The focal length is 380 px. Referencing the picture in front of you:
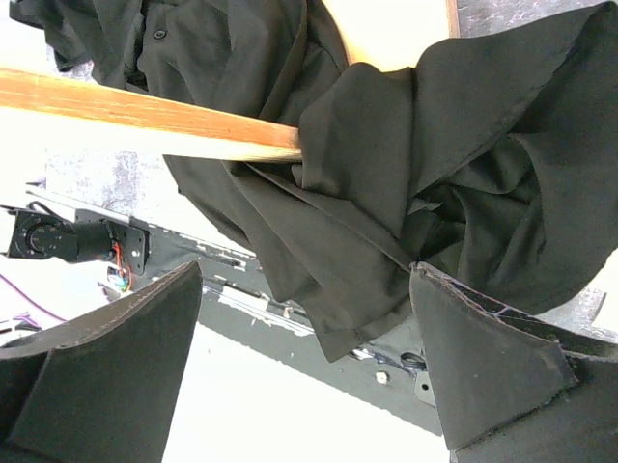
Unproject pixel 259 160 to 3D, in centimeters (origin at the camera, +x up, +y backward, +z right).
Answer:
(5.5, -28.9, -3.8)

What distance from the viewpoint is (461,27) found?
0.30 meters

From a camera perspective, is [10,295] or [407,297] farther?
[10,295]

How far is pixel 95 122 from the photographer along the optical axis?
157mm

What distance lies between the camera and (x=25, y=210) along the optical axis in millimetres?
478

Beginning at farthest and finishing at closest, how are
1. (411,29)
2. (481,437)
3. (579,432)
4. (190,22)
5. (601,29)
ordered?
(190,22), (411,29), (601,29), (481,437), (579,432)

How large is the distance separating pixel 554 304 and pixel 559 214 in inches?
2.87

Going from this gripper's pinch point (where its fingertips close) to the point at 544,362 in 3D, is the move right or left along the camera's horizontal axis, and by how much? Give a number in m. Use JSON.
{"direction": "right", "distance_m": 0.043}

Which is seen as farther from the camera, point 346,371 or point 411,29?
point 346,371

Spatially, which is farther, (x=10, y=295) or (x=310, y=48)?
(x=10, y=295)

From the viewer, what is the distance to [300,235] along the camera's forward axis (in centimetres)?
28.0

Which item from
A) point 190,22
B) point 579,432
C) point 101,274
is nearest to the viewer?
point 579,432

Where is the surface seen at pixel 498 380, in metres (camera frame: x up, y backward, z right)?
(-0.032, -0.080, 0.041)

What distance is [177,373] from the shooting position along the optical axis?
4.78 inches

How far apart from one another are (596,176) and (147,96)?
0.27 meters

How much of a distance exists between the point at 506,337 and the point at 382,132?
21.0cm

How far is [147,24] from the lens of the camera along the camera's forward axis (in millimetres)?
436

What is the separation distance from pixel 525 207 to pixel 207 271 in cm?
36.9

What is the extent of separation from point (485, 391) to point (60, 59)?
30.37 inches

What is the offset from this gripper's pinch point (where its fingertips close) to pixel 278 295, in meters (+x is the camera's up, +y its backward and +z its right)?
(-0.038, -0.182, -0.025)

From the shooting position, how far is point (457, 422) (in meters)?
0.10

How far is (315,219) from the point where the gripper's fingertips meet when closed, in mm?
124

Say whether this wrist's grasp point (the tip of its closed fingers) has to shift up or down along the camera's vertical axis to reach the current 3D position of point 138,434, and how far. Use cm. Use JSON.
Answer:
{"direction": "down", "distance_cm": 3.4}

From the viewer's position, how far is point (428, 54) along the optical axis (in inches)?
10.51

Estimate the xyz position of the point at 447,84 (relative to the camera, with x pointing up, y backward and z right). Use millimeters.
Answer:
(104, -262, 97)

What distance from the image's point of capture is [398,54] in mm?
334
